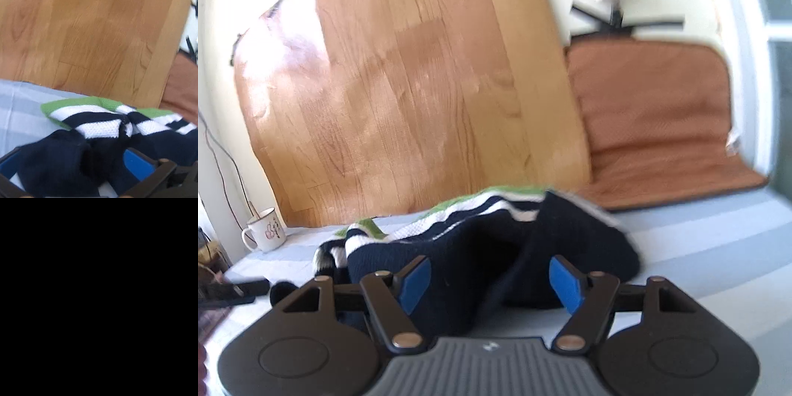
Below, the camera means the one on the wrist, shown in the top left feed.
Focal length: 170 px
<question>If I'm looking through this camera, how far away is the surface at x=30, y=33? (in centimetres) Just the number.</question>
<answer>39.9</answer>
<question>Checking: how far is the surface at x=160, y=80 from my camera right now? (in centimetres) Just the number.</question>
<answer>56.2</answer>
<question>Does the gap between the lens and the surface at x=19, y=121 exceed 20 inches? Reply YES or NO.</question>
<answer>NO.</answer>
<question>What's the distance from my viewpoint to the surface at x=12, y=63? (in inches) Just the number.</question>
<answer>16.4</answer>
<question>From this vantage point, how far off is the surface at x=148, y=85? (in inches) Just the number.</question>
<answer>22.1</answer>
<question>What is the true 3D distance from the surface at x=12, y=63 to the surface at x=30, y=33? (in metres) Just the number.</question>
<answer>0.099</answer>
